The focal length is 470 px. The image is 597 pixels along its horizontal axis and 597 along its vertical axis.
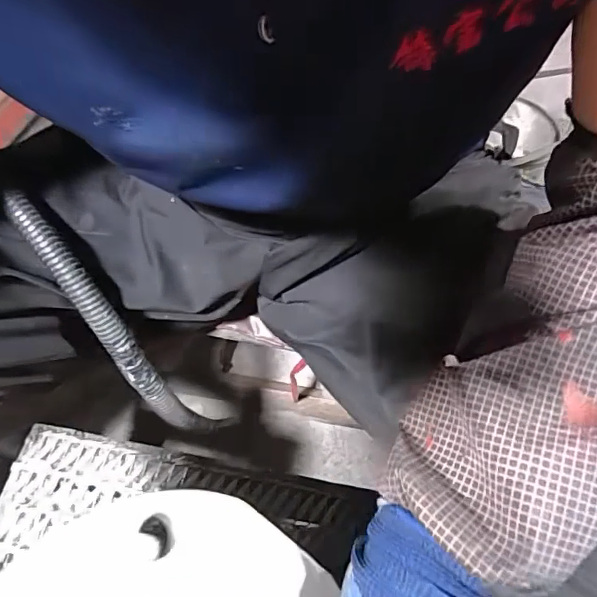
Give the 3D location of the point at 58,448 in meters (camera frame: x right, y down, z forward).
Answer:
(-0.217, 0.136, 0.436)

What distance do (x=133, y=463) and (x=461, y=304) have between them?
1.057ft

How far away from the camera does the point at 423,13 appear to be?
0.169 meters

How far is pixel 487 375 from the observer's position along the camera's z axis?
20.0 centimetres

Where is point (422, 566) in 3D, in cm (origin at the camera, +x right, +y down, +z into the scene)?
(5.1, 10.9, 18.7)

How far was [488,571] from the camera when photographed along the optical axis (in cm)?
16.8

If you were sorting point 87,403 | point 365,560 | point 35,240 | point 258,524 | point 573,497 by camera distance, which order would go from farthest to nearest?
point 87,403 → point 35,240 → point 258,524 → point 365,560 → point 573,497

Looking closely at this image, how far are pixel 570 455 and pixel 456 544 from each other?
5.6 centimetres

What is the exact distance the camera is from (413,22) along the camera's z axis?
172mm

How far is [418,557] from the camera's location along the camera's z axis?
190mm

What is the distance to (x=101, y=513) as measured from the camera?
41.7 centimetres

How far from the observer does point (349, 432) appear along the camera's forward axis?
2.171 ft

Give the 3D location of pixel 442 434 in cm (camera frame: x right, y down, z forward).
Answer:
(6.8, 6.3, 21.6)

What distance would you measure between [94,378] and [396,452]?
0.572 meters

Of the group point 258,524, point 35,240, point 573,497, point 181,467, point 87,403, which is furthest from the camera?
point 87,403

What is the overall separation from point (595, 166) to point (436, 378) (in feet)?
0.382

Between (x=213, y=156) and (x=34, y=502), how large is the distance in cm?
35.6

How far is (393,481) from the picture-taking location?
0.203m

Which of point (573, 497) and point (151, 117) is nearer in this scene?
point (573, 497)

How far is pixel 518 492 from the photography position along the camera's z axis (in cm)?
17.5

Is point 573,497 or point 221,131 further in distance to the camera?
point 221,131

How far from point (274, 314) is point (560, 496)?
0.276m
